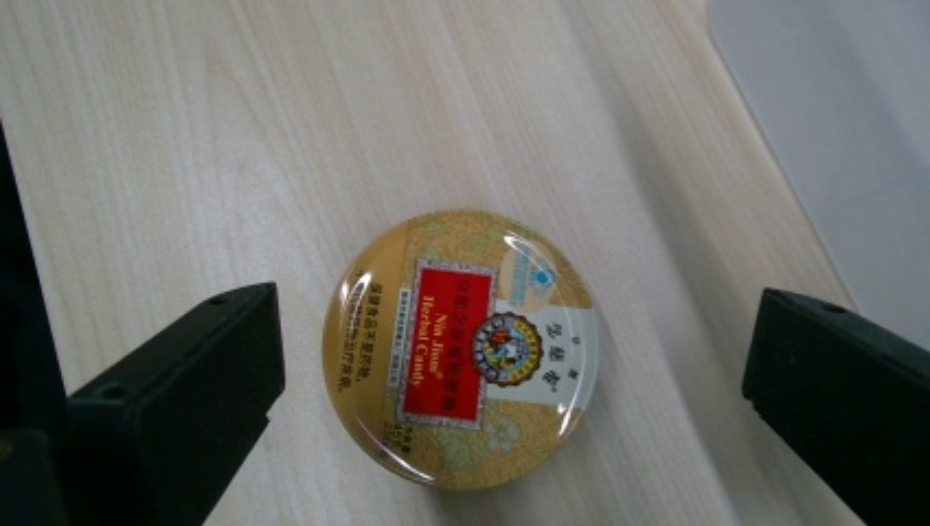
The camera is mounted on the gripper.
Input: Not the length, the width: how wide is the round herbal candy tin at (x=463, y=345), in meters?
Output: Maybe 0.069 meters.
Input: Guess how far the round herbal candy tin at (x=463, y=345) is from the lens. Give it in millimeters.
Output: Looks like 120 millimeters.
